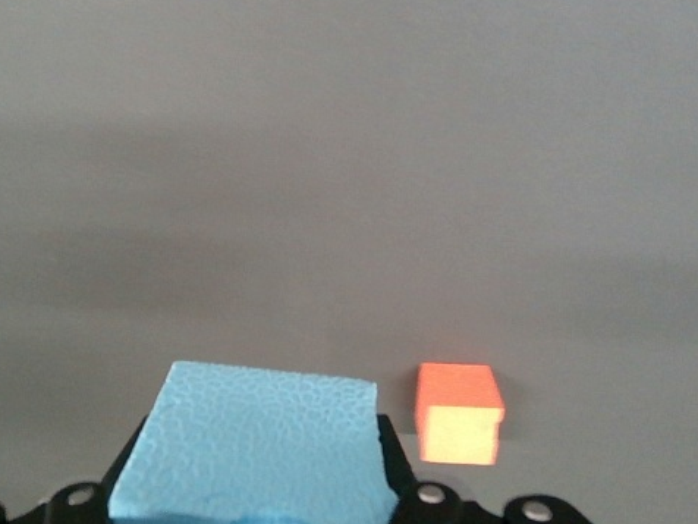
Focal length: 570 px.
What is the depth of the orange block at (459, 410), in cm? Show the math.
True size ≈ 8.5 cm
Edge pixels: (458, 462), (461, 364)
Size in pixels = √((461 − 458)² + (462 − 364)²) = 98 px
Depth = focal length × true size ÷ size in pixels = 570 × 8.5 ÷ 98 = 49.4 cm
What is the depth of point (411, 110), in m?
0.434
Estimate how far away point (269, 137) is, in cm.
45.2
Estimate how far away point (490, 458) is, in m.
0.490
